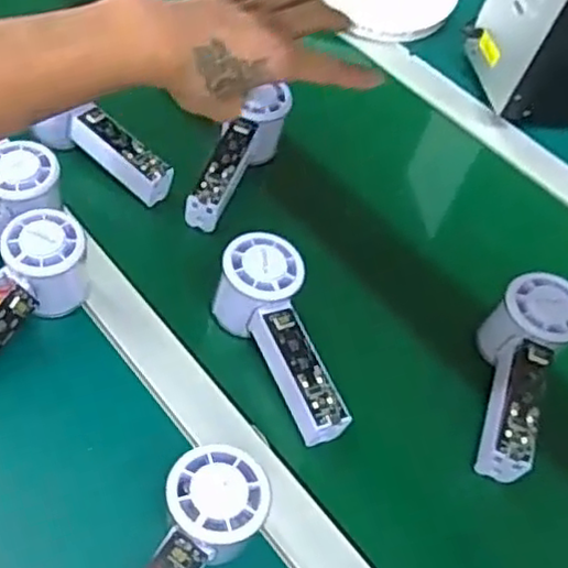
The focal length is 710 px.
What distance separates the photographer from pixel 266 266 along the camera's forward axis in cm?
50.7

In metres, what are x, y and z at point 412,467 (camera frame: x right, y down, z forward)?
(0.092, 0.138, 0.540)

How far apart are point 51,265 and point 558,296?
35.8cm

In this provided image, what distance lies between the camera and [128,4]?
43.0 cm

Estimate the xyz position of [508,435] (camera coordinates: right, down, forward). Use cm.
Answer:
(14.3, 10.2, 49.1)

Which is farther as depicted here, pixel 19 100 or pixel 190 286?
pixel 190 286

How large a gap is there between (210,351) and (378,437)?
0.470 ft

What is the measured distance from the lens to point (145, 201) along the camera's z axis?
1.980ft

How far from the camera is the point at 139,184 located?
0.598 m

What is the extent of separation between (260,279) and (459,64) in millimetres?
491

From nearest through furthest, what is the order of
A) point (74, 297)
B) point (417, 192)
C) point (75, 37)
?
point (75, 37)
point (74, 297)
point (417, 192)

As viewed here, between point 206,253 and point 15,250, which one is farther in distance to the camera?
point 206,253

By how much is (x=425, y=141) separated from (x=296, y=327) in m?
0.489

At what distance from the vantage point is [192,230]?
0.610 m

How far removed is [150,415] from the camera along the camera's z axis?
46.9 centimetres

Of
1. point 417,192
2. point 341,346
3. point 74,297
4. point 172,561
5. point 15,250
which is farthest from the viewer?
point 417,192

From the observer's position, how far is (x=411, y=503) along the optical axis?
0.534 meters

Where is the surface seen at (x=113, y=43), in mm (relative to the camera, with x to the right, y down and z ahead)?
(-100, -136, 419)

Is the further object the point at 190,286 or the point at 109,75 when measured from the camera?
the point at 190,286

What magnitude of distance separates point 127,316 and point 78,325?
41 mm

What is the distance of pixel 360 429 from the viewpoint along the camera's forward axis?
1.809 ft

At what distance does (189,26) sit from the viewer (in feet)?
1.483

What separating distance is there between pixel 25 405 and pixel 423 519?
30.0 cm
